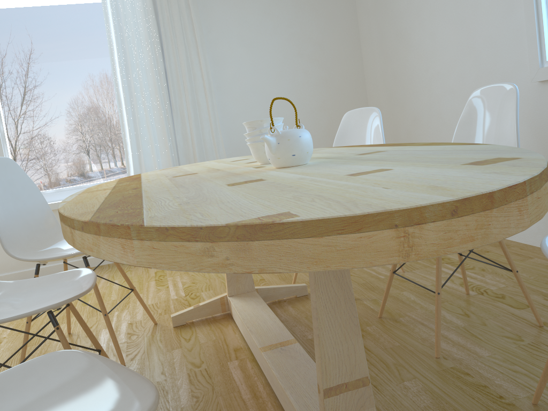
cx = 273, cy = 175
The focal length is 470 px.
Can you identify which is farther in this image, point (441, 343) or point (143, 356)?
point (143, 356)

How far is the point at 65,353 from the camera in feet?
2.96

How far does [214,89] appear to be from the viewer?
387 centimetres

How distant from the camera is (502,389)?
4.55 ft

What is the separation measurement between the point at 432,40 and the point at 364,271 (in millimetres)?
1675

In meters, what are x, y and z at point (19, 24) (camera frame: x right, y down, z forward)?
(-1.91, -1.13, 3.55)

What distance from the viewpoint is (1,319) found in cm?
118

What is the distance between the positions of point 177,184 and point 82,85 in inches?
107

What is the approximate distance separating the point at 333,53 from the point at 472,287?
2.55 metres

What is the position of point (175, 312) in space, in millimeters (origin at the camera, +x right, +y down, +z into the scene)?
(-501, 697, 2416)

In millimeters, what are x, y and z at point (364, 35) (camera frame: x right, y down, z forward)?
(785, -1223, 4122)

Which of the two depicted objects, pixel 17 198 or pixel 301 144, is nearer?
pixel 301 144

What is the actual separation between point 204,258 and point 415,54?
3.18m

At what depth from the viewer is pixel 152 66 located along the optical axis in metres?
3.63

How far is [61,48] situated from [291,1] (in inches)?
74.3

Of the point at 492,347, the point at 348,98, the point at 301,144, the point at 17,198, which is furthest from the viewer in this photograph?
the point at 348,98

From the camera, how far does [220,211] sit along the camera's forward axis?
0.73m

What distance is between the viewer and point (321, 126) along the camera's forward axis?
4.14 m

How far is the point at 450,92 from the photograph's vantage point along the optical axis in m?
3.14

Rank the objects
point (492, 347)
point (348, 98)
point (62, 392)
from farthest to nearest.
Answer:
point (348, 98), point (492, 347), point (62, 392)

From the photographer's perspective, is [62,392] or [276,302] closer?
[62,392]

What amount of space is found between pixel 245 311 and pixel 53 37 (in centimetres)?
276

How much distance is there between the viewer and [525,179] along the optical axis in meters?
0.64
